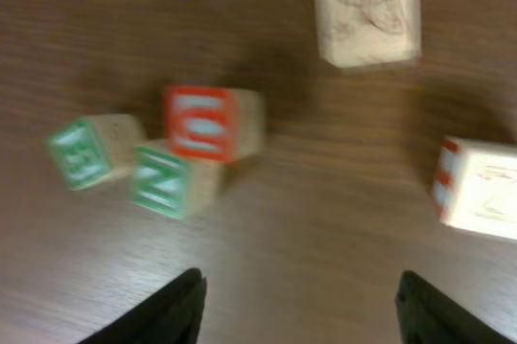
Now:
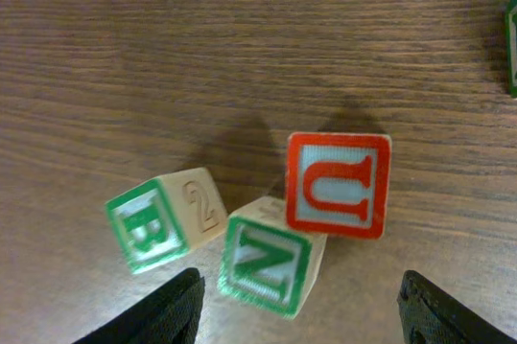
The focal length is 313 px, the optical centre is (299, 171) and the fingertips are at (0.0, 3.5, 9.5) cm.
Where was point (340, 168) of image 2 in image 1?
[205, 112]
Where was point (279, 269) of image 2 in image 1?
[169, 184]
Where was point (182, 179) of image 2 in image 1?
[107, 121]
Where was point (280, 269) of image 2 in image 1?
[170, 184]
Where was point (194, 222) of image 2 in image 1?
[116, 153]
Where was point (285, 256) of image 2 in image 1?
[173, 174]
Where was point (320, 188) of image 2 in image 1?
[192, 126]
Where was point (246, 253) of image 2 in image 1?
[147, 172]
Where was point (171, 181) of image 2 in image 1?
[97, 122]
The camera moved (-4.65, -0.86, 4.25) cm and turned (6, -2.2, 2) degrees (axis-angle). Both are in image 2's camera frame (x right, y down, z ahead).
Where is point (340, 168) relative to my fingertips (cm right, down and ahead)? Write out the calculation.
Same point in image 1: (205, 112)
Lens distortion: small
With the camera's turn undone = (205, 112) rotated by (-6, 2.2, -2) degrees = (218, 149)
Shift in x = 218 − 340 = -122 px
Pixels from centre = 218 − 299 = -81 px
Depth = (focal length × move right − pixels from centre × move ahead) ÷ shift = (313 × (-4.65) − (-81) × 4.25) ÷ (-122) = (-1455.45 − (-344.25)) ÷ (-122) = -1111.2 ÷ (-122) = 9.1 cm
Right of the camera = (x − centre x) × depth ÷ focal length = (340 − 299) × 9.1 ÷ 313 = 1.2 cm
Down from the camera = (y − centre y) × depth ÷ focal length = (168 − 171) × 9.1 ÷ 313 = -0.1 cm
From the fingertips = (right, down, depth) − fingertips = (1.2, -0.1, 9.1) − (0.0, 3.5, 9.5) = (1.2, -3.6, -0.4) cm
Between the fingers? no
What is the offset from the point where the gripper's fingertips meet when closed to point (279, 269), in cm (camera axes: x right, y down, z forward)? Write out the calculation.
Same point in image 1: (169, 184)
Lens distortion: small
With the camera's turn undone = (169, 184) rotated by (-6, 2.2, -2) degrees = (183, 221)
Shift in x = 183 − 279 = -96 px
Pixels from centre = 183 − 299 = -116 px
Depth = (focal length × move right − pixels from centre × move ahead) ÷ shift = (313 × (-4.65) − (-116) × 4.25) ÷ (-96) = (-1455.45 − (-493)) ÷ (-96) = -962.45 ÷ (-96) = 10.0 cm
Right of the camera = (x − centre x) × depth ÷ focal length = (279 − 299) × 10.0 ÷ 313 = -0.6 cm
Down from the camera = (y − centre y) × depth ÷ focal length = (269 − 171) × 10.0 ÷ 313 = 3.1 cm
From the fingertips = (right, down, depth) − fingertips = (-0.6, 3.1, 10.0) − (0.0, 3.5, 9.5) = (-0.6, -0.4, 0.5) cm
Between the fingers? maybe
